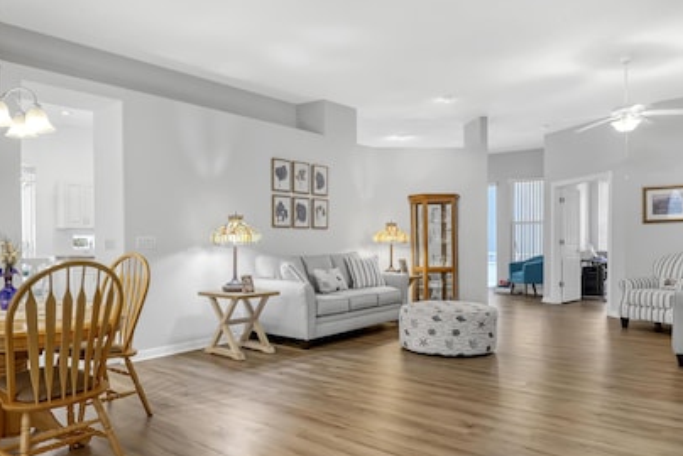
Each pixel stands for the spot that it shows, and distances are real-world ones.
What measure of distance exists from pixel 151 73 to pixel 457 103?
4.18 metres

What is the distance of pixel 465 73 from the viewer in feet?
20.4

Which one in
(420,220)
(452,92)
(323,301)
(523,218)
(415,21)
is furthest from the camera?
(523,218)

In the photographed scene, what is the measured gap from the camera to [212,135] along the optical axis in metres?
5.66

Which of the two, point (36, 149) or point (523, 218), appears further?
point (523, 218)

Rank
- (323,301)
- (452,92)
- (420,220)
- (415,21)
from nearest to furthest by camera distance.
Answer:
(415,21)
(323,301)
(452,92)
(420,220)

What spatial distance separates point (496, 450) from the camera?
9.33ft

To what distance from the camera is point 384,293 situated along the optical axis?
659 cm

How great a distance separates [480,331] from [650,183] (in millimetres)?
4371

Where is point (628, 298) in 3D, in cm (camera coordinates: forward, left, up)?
(702, -351, -88)

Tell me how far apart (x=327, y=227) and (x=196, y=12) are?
12.0 ft

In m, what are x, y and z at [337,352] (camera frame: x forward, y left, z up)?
(5.32, 0.06, -1.25)

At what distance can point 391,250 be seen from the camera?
8079 mm

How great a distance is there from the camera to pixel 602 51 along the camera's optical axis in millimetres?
5618

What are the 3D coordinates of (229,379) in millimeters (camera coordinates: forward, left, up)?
(4181, 914, -1224)

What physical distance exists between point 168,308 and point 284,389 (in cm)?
182

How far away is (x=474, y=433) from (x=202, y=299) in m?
3.34

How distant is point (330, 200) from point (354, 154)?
0.87m

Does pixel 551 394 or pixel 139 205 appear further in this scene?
pixel 139 205

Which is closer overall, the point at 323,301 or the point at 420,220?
the point at 323,301

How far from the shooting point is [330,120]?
7309 millimetres

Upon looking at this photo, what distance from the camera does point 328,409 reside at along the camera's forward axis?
3446mm

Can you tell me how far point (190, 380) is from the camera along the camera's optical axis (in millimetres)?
4115
